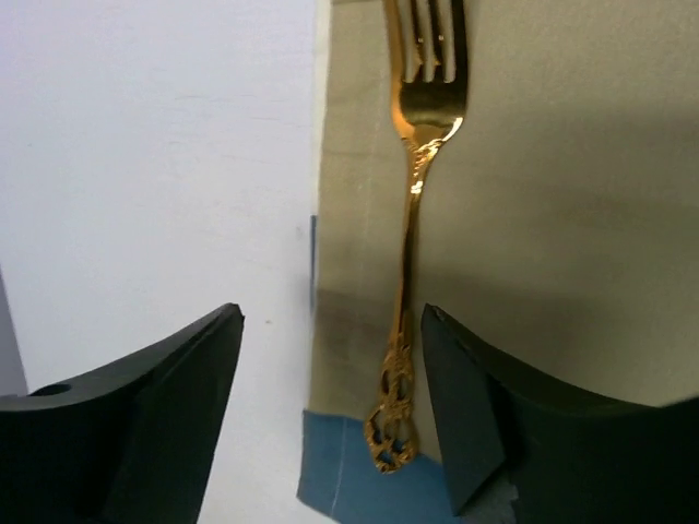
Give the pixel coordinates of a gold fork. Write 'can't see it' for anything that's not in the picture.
[405, 272]
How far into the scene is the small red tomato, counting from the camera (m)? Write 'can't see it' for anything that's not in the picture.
can't see it
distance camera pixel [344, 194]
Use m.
0.17 m
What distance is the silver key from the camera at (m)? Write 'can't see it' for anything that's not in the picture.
can't see it
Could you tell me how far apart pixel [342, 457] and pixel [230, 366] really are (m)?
0.10 m
